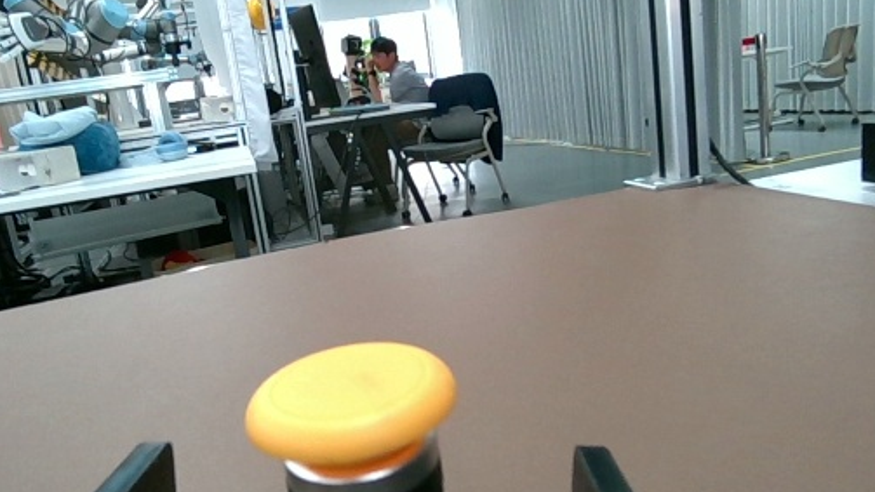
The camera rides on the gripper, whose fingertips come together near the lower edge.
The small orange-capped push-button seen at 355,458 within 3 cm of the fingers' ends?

no

